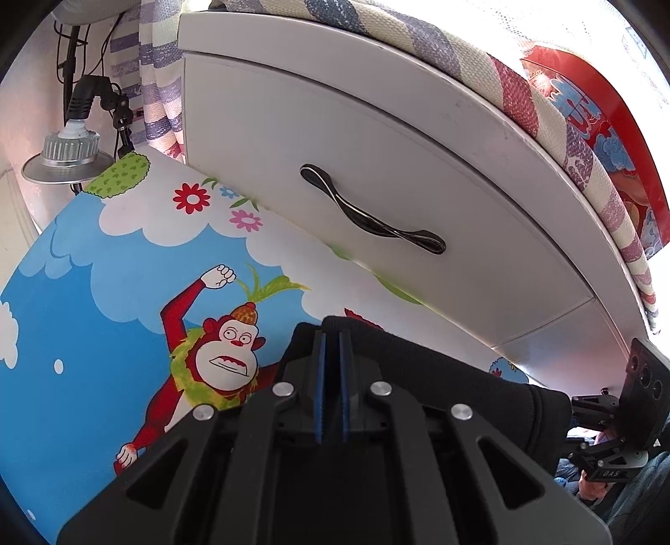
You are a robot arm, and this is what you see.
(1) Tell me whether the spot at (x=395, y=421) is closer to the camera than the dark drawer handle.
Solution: Yep
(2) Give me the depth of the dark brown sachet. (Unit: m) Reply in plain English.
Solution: I can't spot any dark brown sachet.
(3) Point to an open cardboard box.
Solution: I don't see the open cardboard box anywhere in the frame.
